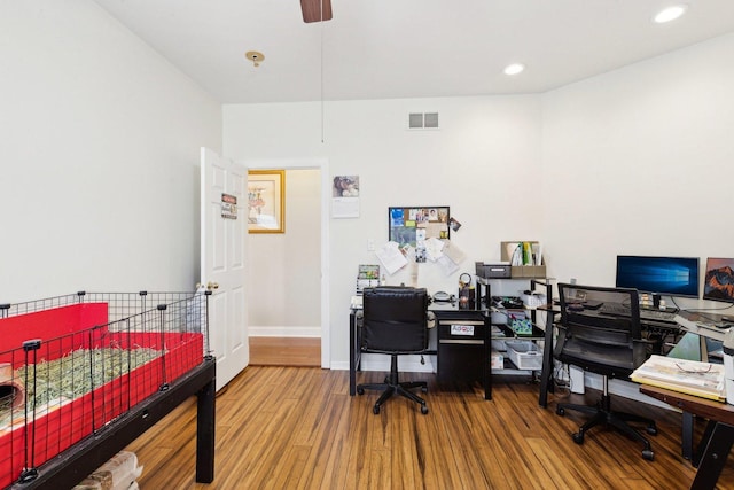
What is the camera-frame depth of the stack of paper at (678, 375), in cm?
119.8
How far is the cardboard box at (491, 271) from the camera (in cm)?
288.7
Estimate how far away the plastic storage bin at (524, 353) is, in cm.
288.7
